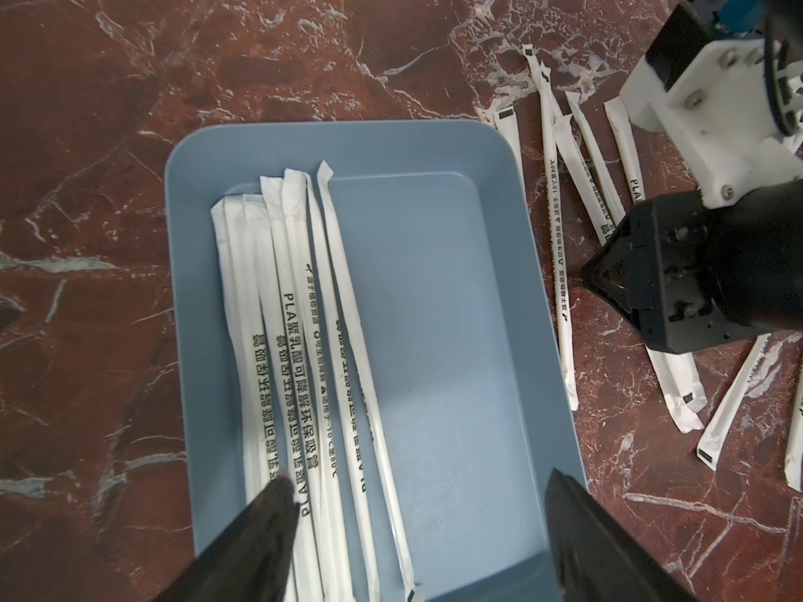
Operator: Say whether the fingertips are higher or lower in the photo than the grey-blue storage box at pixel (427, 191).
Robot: lower
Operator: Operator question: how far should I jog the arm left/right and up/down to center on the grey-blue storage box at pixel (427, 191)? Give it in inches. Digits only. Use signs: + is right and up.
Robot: (+0.2, +1.8)
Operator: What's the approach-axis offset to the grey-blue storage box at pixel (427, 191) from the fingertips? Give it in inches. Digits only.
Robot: 6.8
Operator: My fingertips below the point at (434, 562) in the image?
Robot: no
